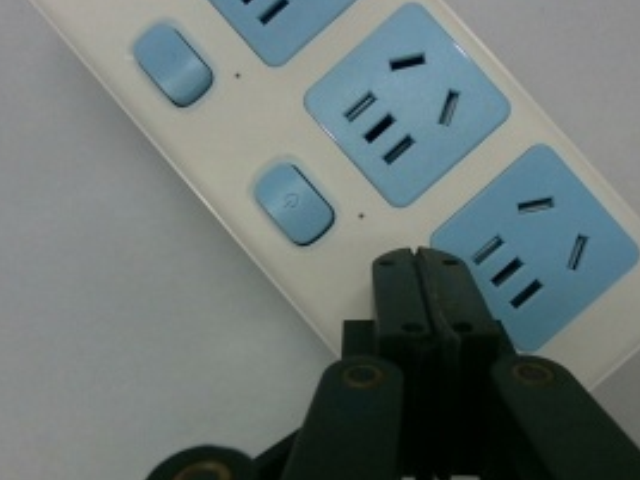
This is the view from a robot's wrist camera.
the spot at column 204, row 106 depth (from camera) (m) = 0.121
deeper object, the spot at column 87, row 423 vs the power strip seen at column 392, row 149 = spot at column 87, row 423
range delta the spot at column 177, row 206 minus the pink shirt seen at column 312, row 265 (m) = Pink shirt not found.
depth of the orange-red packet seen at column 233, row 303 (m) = Not found.
